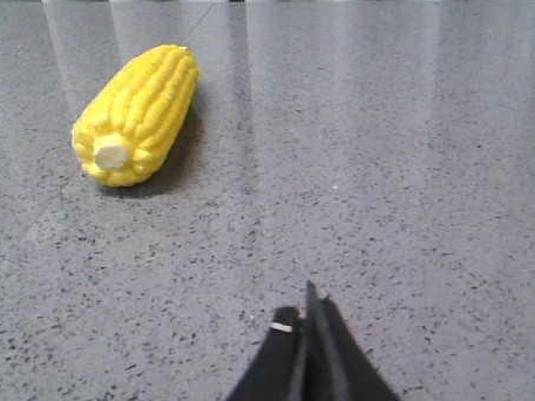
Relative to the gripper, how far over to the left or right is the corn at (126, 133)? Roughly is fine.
left 4 in
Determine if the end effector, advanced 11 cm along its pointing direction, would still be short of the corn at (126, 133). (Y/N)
Y
